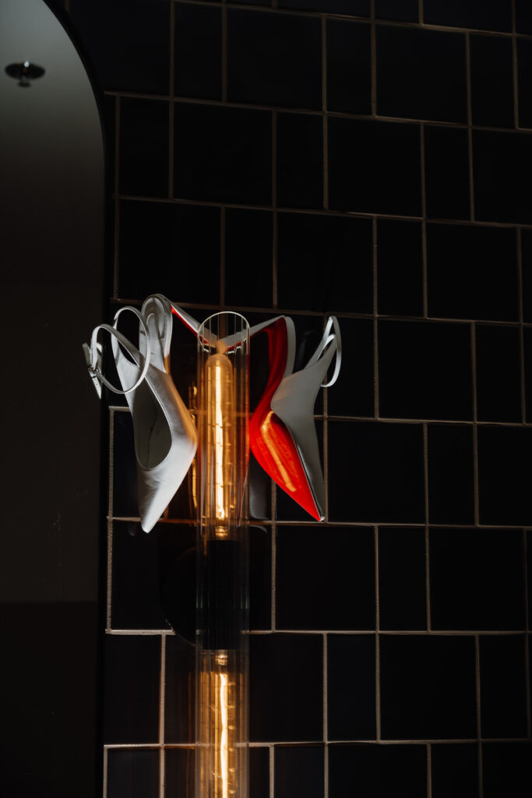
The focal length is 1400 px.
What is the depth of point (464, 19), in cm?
157.6
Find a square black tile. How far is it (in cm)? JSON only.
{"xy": [179, 690], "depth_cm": 140.9}
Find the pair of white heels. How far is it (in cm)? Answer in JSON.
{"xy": [177, 423], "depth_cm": 133.4}
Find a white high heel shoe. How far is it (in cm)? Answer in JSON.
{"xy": [151, 405], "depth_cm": 136.7}
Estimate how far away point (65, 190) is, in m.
1.450
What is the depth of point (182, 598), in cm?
141.5
